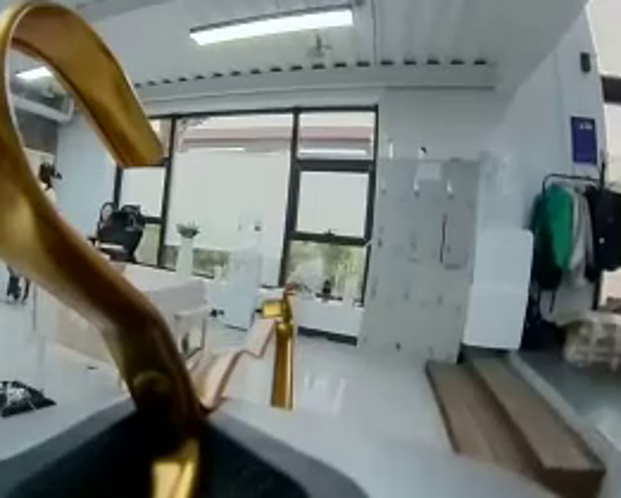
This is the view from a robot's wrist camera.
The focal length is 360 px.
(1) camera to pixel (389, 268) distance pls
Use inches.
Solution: 130.1 in
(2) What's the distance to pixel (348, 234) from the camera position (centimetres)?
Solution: 387.6 cm
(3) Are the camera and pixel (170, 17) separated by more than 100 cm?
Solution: Yes
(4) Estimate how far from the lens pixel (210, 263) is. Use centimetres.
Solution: 408.2 cm
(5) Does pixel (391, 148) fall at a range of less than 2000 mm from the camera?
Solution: No
